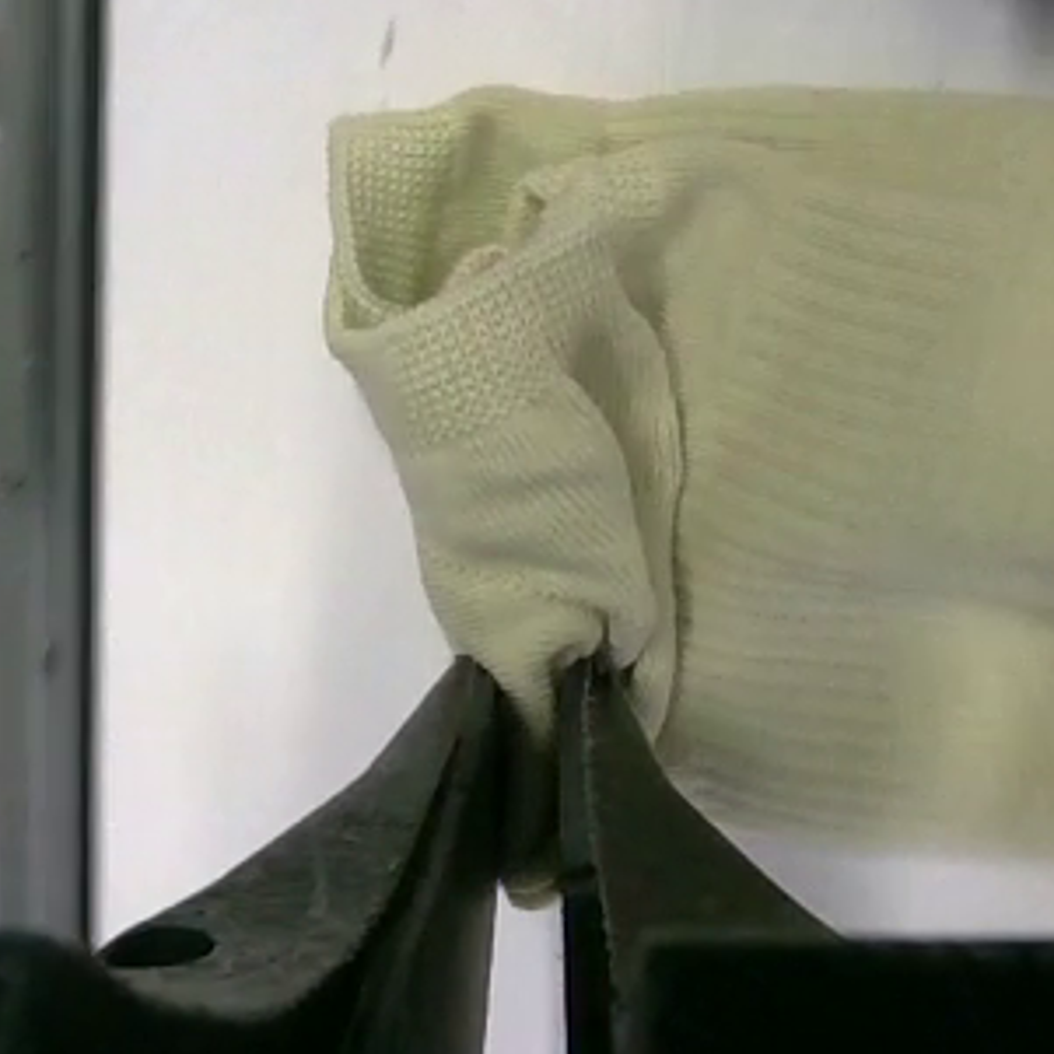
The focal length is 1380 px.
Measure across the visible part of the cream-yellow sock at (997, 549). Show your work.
Physical size ≈ 7.7 cm
Opposite edges: (976, 852), (1030, 101)
Apparent size = √((1030 − 976)² + (852 − 101)²) = 753 px
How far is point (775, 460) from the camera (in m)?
0.133
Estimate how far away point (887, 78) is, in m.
0.133
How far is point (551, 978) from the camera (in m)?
0.171
